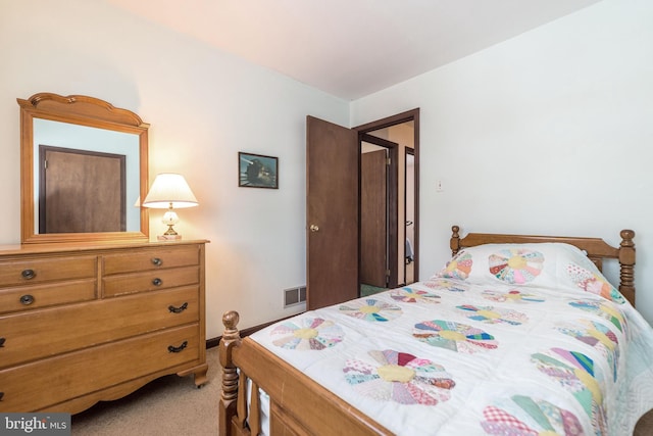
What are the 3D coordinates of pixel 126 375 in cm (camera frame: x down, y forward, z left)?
(86, 157, 110)

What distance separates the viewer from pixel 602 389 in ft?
2.74

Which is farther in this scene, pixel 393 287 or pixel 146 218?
pixel 393 287

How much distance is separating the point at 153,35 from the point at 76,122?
859mm

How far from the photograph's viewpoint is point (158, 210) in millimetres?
2111

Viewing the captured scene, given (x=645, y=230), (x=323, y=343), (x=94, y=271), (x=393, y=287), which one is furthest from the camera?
(x=393, y=287)

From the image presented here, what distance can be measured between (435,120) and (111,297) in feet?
9.25

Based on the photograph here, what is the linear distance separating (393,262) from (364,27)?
294 centimetres

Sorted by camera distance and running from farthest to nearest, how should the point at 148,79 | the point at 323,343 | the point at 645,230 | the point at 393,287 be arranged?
the point at 393,287 > the point at 148,79 > the point at 645,230 > the point at 323,343

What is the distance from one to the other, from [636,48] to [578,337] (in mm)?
1947

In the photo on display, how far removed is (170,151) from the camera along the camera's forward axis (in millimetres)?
2172

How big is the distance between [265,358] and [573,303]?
155 cm

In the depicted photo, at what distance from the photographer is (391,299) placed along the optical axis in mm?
1542

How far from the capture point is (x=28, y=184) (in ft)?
5.36

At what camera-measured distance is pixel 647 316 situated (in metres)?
1.78

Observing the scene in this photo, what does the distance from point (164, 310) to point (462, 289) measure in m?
1.81

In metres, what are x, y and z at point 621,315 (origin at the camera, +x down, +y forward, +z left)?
(0.49, 1.45, -1.50)

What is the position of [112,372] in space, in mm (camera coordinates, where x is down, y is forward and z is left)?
(822, 1527, 1141)

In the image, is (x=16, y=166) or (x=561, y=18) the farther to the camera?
(x=561, y=18)

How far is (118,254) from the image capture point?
5.13 ft

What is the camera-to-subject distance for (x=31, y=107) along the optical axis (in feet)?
5.37

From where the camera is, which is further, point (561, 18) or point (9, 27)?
point (561, 18)

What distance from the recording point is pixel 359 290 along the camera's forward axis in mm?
3396
